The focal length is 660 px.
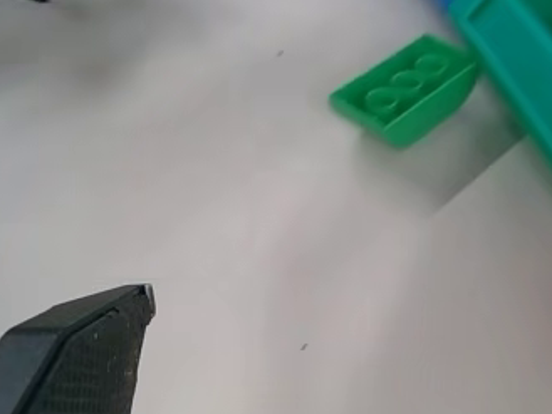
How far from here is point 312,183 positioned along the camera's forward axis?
0.261 m

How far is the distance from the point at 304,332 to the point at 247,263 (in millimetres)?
36

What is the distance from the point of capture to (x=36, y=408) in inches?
2.60

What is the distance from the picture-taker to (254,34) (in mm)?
340

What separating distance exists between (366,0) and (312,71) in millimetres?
68

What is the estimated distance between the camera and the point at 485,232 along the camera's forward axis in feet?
0.765

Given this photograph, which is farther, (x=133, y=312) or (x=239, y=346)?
(x=239, y=346)

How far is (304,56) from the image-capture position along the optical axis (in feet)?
1.054

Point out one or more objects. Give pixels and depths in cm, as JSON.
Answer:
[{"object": "green block", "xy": [406, 89], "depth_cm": 26.4}]

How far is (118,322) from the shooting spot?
0.086 m

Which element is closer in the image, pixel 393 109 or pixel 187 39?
pixel 393 109

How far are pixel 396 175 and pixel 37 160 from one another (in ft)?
0.488

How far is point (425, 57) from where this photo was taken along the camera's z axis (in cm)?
27.6

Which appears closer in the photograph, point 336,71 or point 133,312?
point 133,312

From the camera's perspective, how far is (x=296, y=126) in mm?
286

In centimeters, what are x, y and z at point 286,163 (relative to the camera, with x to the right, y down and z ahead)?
(0.5, -1.7, 27.0)

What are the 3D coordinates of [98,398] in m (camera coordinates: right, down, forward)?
(-0.021, 0.023, 0.080)

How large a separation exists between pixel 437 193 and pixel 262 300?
0.261 ft
